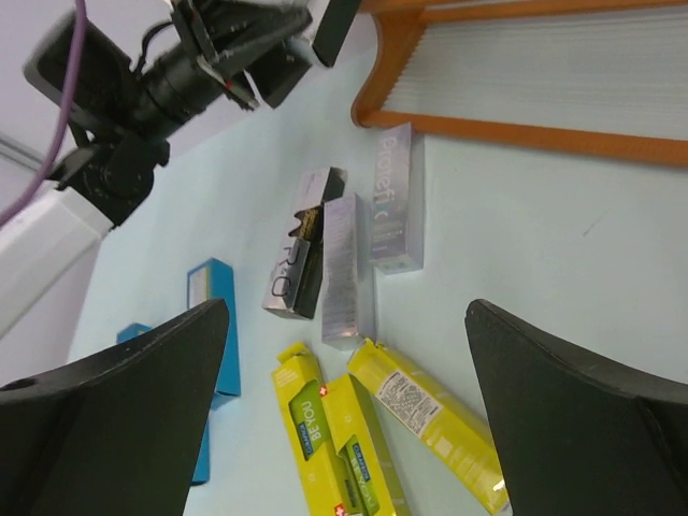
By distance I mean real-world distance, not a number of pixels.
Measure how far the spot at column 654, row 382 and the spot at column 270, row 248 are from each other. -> 52 cm
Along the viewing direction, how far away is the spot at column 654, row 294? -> 32 cm
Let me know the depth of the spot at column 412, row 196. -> 44 cm
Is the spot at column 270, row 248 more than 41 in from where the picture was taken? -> nope
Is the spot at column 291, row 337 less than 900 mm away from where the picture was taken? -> yep
